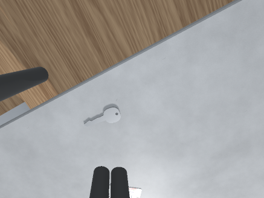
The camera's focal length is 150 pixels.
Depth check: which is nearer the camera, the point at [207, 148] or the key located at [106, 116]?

the key located at [106, 116]

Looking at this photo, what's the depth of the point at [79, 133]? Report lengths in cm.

22.6 centimeters

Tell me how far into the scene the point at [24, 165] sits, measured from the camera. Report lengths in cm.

23.2 centimeters

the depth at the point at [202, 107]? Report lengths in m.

0.236 meters

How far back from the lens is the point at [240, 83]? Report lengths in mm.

232 millimeters

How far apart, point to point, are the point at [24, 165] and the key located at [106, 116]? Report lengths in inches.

6.8 inches

